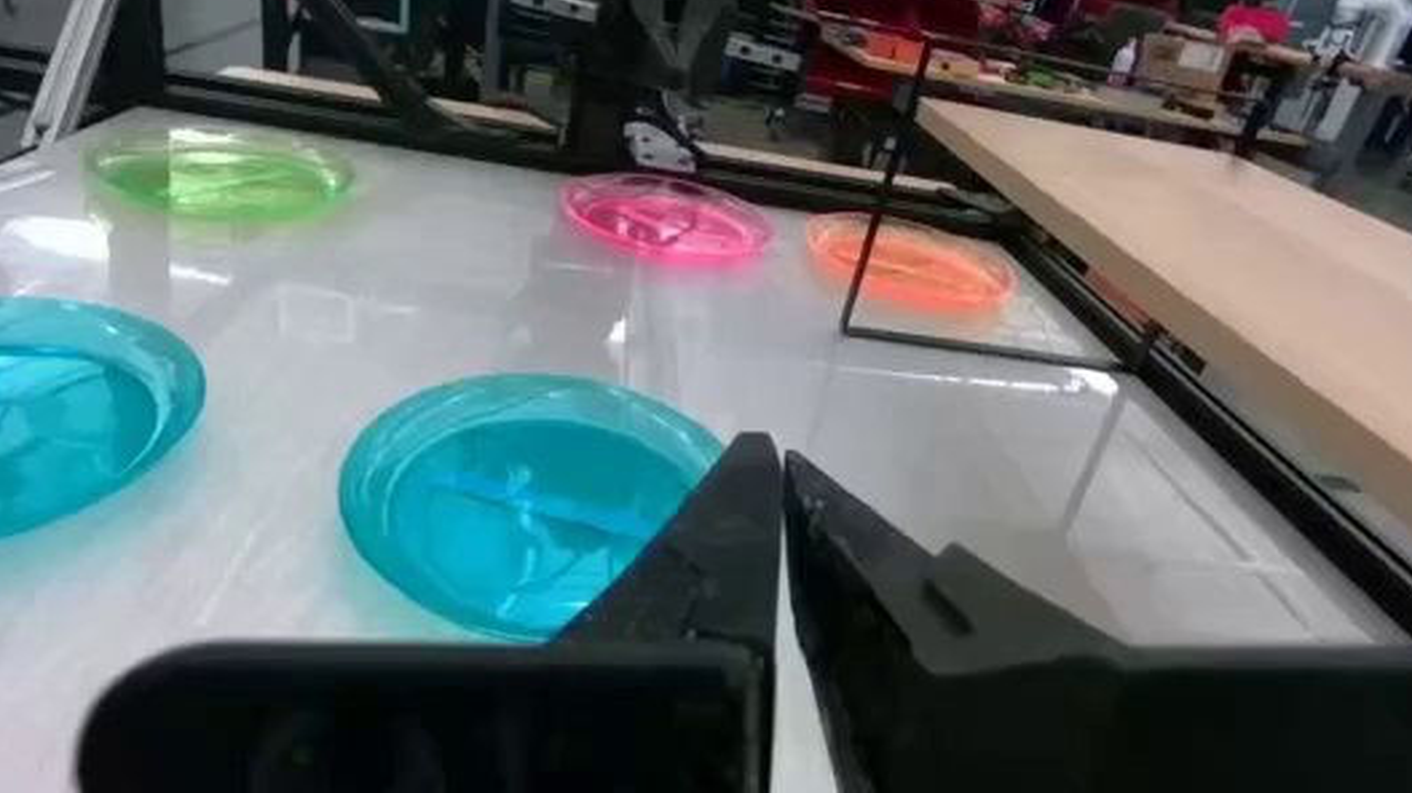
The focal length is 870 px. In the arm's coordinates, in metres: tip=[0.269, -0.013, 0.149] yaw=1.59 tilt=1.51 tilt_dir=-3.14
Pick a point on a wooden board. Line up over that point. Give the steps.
Wooden board: at (1370, 333)
Going straight down, the gripper lands: below the picture
Offset right in the picture ≈ 0.190 m
Offset up in the picture ≈ 0.128 m
Picture right, in the arm's axes = (cos(yaw), sin(yaw)) = (cos(1.59), sin(1.59)) = (-0.019, 1.000)
Picture up, in the arm's axes = (-sin(yaw), cos(yaw)) = (-1.000, -0.019)
Move = offset right · picture right + offset up · picture up = 0.190 · (-0.019, 1.000) + 0.128 · (-1.000, -0.019) = (-0.132, 0.188) m
Goal = tip + move = (0.269, -0.013) + (-0.132, 0.188) = (0.137, 0.175) m
Length of the move = √((-0.132)² + 0.188²) = 0.230 m
Already lined up (within 0.02 m)? 0.230 ≥ 0.02, so no
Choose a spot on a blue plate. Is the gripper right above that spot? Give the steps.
Blue plate: at (9, 403)
Going straight down, the gripper lands: below the picture
Offset right in the picture ≈ -0.238 m
Offset up in the picture ≈ 0.183 m
Picture right, in the arm's axes = (cos(yaw), sin(yaw)) = (cos(1.59), sin(1.59)) = (-0.019, 1.000)
Picture up, in the arm's axes = (-sin(yaw), cos(yaw)) = (-1.000, -0.019)
Move = offset right · picture right + offset up · picture up = -0.238 · (-0.019, 1.000) + 0.183 · (-1.000, -0.019) = (-0.178, -0.241) m
Goal = tip + move = (0.269, -0.013) + (-0.178, -0.241) = (0.091, -0.254) m
Length of the move = √((-0.178)² + (-0.241)²) = 0.300 m
Lined up (within 0.02 m)? 0.300 ≥ 0.02, so no
